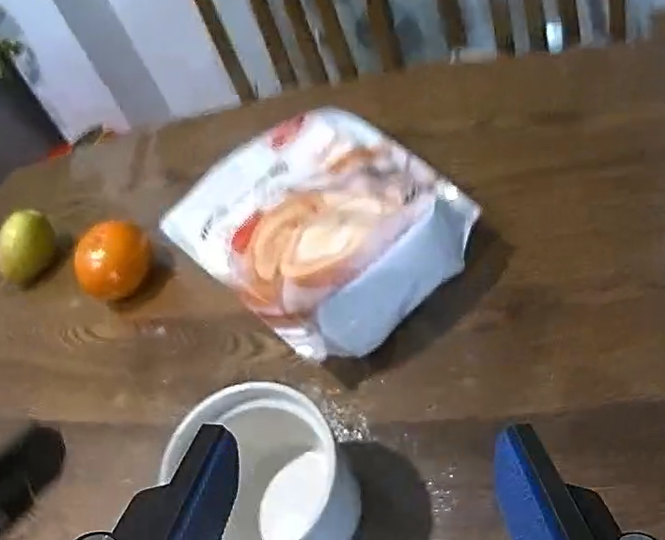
(1) Estimate the distance between the camera and the spot at pixel (453,35). Reply in plain English.
Solution: The estimated depth of the spot at pixel (453,35) from the camera is 104.3 centimeters.
(2) Locate the table with one point. Answer "None" if you can't see it.
Solution: (610,227)
(3) The spot at pixel (550,38) is it farther from camera than the spot at pixel (49,468)? Write 1 for yes and 0 for no.
Solution: 1
(4) At which pixel can you see the bowl, and how far away, in cm? Answer "None" if you can't see it.
Solution: (281,490), 27.7 centimeters
(5) Compute the depth of the bag located at (323,232) in camera coordinates. Reply in plain English. Answer "None" if you can't see it.
Solution: The distance from the camera to the bag located at (323,232) comes out to 31.1 centimeters.
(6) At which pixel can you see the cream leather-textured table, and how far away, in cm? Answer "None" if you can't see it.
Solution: None
